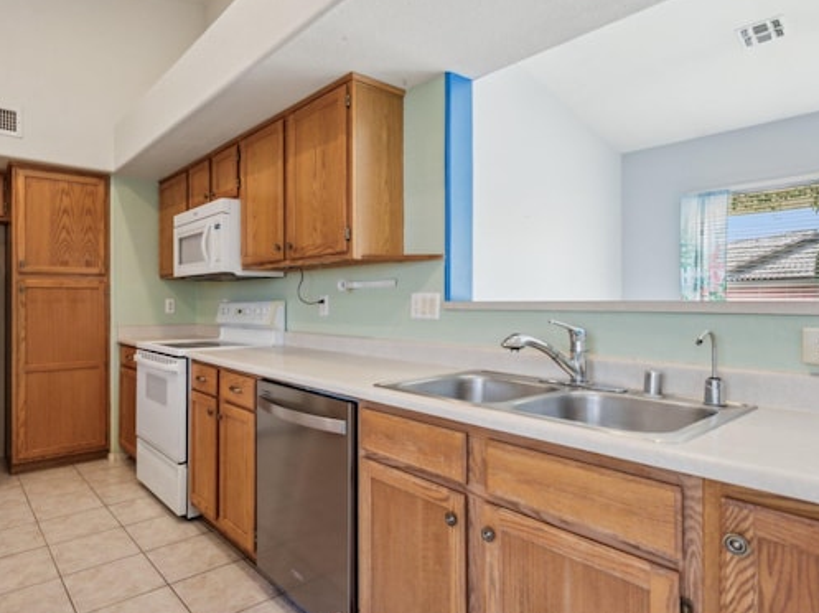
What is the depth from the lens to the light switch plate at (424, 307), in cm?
218.8
